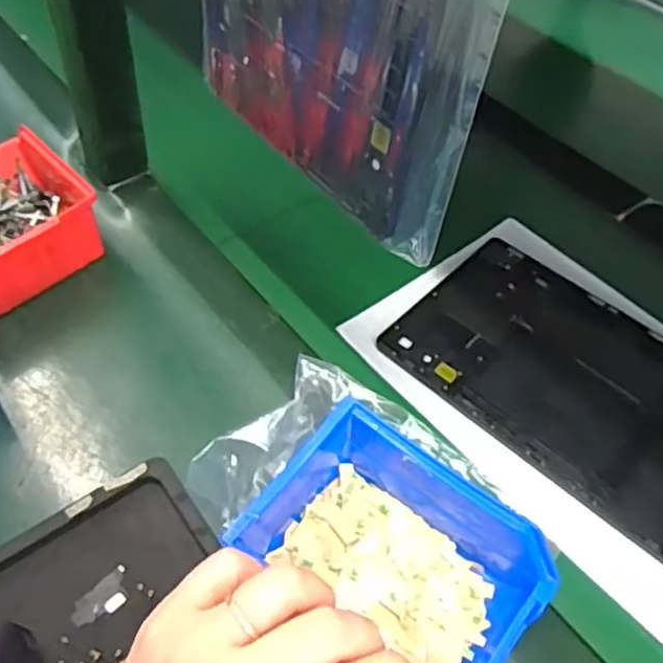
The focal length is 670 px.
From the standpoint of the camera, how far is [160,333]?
1.635ft

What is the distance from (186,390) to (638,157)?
0.591 meters

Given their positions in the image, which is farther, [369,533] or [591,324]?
[591,324]

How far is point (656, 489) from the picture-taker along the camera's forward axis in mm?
452

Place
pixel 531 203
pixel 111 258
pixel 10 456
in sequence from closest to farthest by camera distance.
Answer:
pixel 10 456, pixel 111 258, pixel 531 203

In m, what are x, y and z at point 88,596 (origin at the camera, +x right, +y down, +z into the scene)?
(-0.138, 0.150, 0.363)

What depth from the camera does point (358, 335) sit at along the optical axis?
506mm

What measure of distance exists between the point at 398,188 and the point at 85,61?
1.038 ft

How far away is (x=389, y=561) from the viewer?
1.233 ft

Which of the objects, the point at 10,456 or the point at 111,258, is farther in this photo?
the point at 111,258

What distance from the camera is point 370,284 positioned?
0.545 metres

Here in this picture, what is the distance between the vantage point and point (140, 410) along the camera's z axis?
456mm

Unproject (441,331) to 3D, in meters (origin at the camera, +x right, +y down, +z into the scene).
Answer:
(0.080, 0.000, 0.511)

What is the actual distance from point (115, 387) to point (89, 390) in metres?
0.019

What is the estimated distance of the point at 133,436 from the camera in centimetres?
44.0

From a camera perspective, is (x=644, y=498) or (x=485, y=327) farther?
(x=485, y=327)

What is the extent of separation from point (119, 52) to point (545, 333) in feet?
1.295

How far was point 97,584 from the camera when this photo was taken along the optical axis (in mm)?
367

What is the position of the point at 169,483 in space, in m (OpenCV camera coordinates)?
(-0.099, 0.092, 0.394)

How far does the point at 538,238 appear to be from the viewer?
587 millimetres

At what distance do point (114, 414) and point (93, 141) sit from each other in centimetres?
25.2

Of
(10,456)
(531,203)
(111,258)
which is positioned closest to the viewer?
(10,456)

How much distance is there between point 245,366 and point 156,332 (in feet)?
0.258
